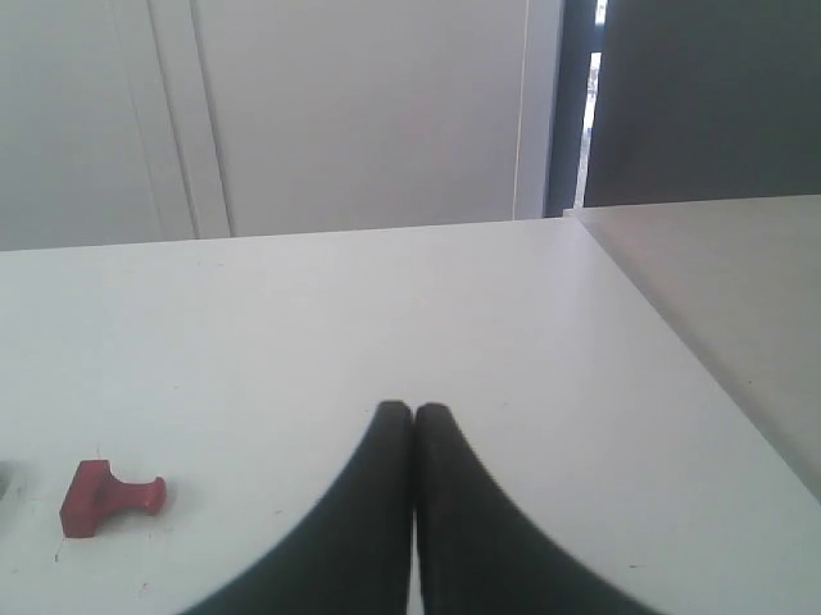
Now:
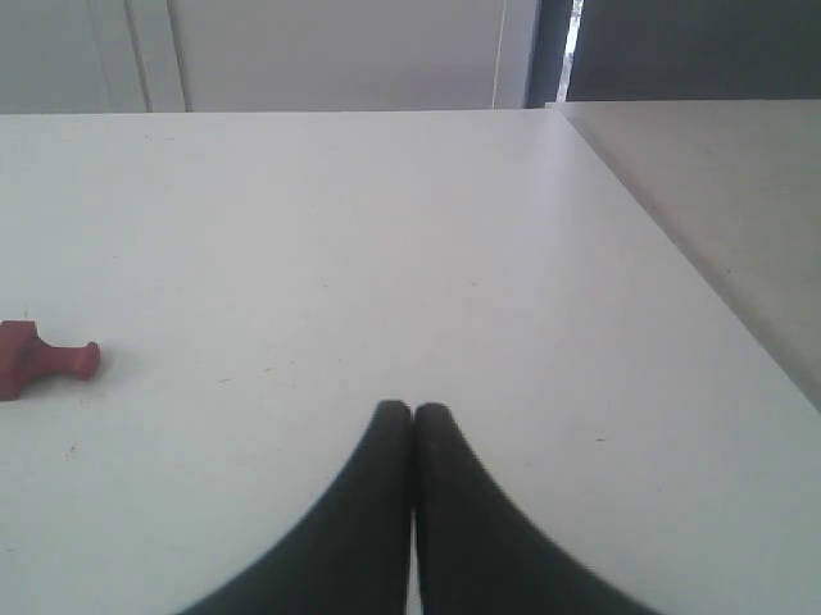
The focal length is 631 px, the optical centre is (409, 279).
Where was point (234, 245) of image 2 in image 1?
[281, 372]
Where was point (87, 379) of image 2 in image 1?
[155, 514]
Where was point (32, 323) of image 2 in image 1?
[106, 461]
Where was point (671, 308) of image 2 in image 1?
[696, 423]
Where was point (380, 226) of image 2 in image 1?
[414, 347]
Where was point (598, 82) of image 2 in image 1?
[613, 186]
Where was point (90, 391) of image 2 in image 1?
[158, 525]
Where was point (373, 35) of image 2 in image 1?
[400, 156]
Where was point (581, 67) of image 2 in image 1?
[596, 173]
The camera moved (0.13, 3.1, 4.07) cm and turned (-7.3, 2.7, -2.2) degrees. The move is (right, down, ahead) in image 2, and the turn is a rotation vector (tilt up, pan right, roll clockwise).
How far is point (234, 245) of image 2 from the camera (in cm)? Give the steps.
In image 1: (281, 372)
Lens distortion: small
With the camera's turn undone = (281, 372) rotated by (7.3, -2.7, 2.2) degrees = (249, 286)
Parallax in y = 286 - 245 = 41 px
Pixels from centre = 286 - 279 = 7 px
Depth = (focal length * move down - pixels from centre * move ahead) / parallax = (631 * 3.1 - 7 * 4.07) / 41 = (1956.1 - 28.49) / 41 = 1927.61 / 41 = 47.0 cm
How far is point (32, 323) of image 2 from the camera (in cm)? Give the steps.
In image 1: (106, 461)
Lens distortion: small
With the camera's turn undone = (106, 461) rotated by (7.3, -2.7, 2.2) degrees = (72, 368)
Parallax in y = 368 - 323 = 45 px
Pixels from centre = 368 - 279 = 89 px
Depth = (focal length * move down - pixels from centre * move ahead) / parallax = (631 * 3.1 - 89 * 4.07) / 45 = (1956.1 - 362.23) / 45 = 1593.87 / 45 = 35.4 cm
